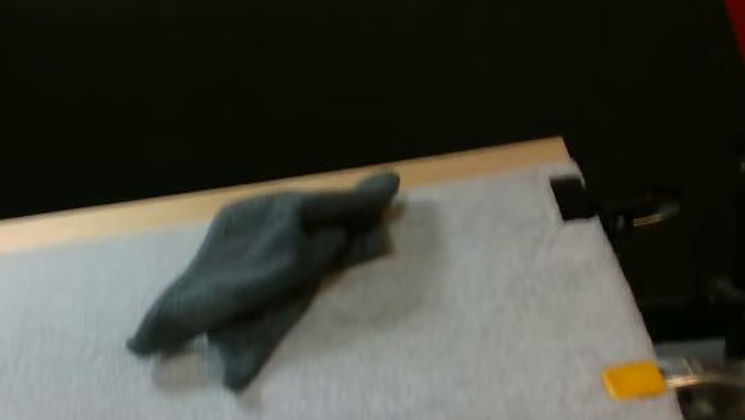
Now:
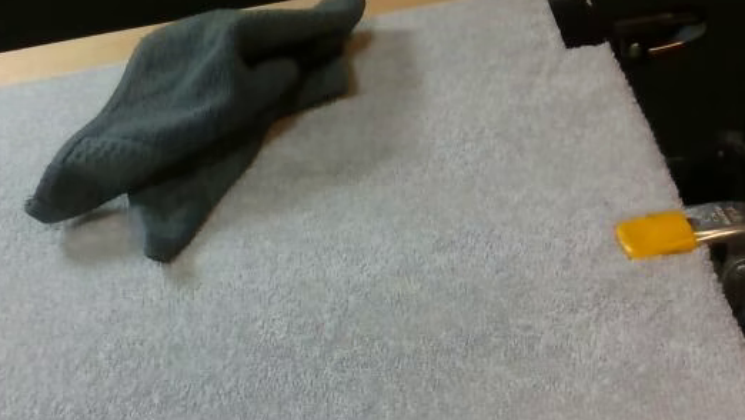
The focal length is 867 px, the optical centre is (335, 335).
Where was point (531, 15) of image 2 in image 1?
[535, 193]
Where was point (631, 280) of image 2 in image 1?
[615, 418]
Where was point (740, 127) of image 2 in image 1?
[730, 270]
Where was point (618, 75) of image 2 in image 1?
[606, 245]
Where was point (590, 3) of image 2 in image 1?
[584, 184]
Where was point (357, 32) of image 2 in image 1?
[393, 203]
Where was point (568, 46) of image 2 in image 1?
[565, 219]
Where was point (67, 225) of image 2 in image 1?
[157, 359]
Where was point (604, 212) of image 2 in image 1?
[594, 361]
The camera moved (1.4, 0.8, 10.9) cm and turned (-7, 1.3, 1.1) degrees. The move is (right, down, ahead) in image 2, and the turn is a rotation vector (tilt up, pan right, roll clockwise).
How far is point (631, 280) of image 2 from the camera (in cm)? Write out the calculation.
Match in image 1: (615, 418)
Lens distortion: small
Corrected for the turn = (615, 418) rotated by (7, -1.3, -1.1) degrees = (593, 306)
Disparity in x = 593 - 631 = -38 px
Pixels from centre = 593 - 335 = 258 px
Depth = (focal length * move right - pixels from centre * move ahead) / disparity = (867 * 1.4 - 258 * 10.9) / (-38) = (1213.8 - 2812.2) / (-38) = -1598.4 / (-38) = 42.1 cm
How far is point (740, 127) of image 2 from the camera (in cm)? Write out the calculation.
Match in image 1: (730, 270)
Lens distortion: small
Corrected for the turn = (730, 270) rotated by (7, -1.3, -1.1) degrees = (711, 156)
Disparity in x = 711 - 740 = -29 px
Pixels from centre = 711 - 335 = 376 px
Depth = (focal length * move right - pixels from centre * move ahead) / disparity = (867 * 1.4 - 376 * 10.9) / (-29) = (1213.8 - 4098.4) / (-29) = -2884.6 / (-29) = 99.5 cm
